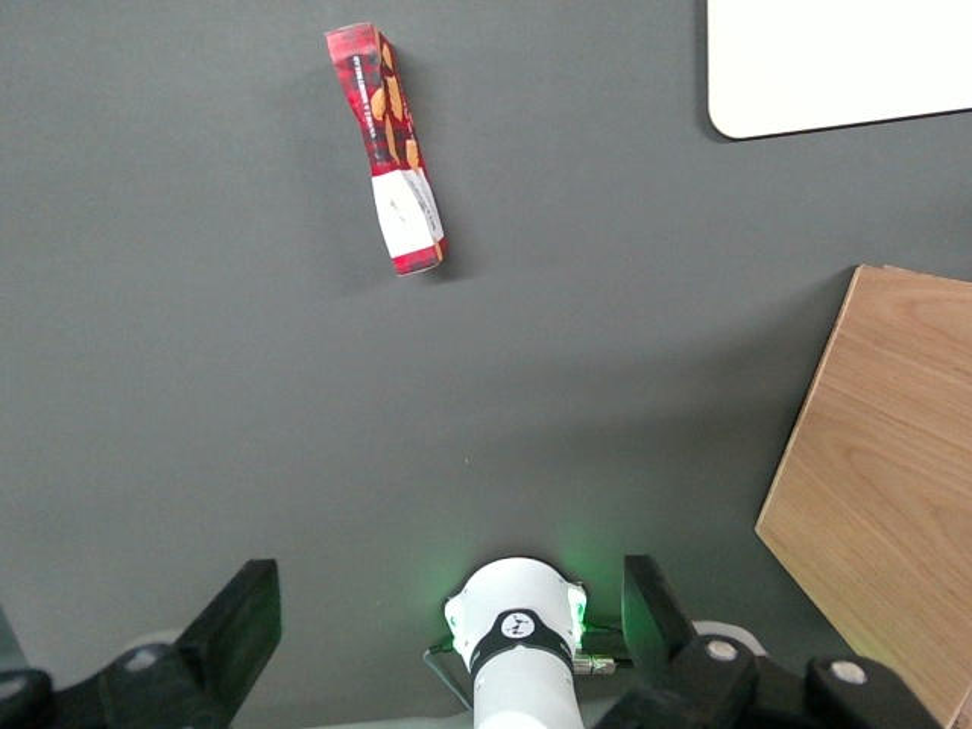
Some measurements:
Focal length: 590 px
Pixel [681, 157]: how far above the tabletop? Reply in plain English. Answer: Pixel [681, 157] is 0.0 cm above the tabletop.
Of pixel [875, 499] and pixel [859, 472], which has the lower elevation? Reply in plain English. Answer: Of pixel [875, 499] and pixel [859, 472], pixel [859, 472] is lower.
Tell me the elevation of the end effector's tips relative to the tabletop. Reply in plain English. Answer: The fingertips are 50.6 cm off the tabletop.
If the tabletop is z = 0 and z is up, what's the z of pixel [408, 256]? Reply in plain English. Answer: Measured up from the tabletop, pixel [408, 256] is at 9.0 cm.
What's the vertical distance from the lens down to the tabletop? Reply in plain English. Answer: The lens's height over the tabletop is 64.6 cm.
